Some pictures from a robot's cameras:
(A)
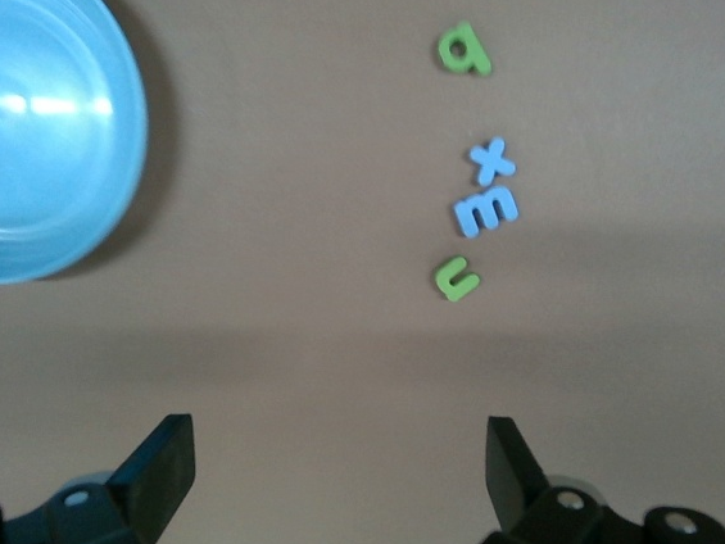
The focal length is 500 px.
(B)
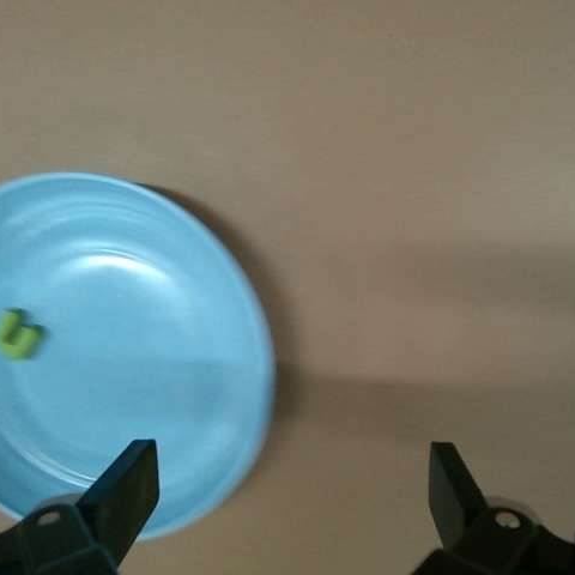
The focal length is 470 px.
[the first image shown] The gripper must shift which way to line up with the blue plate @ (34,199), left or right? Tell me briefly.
I'm going with left.

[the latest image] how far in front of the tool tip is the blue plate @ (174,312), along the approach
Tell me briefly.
9.4 cm.

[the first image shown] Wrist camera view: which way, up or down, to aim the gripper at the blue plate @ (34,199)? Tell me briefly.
Move the hand up.

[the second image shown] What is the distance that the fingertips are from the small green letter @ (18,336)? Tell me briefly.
19.2 cm from the fingertips.

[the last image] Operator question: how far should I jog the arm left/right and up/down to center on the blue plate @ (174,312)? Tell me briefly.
Slide 7.1 cm to the left and 4.4 cm up.

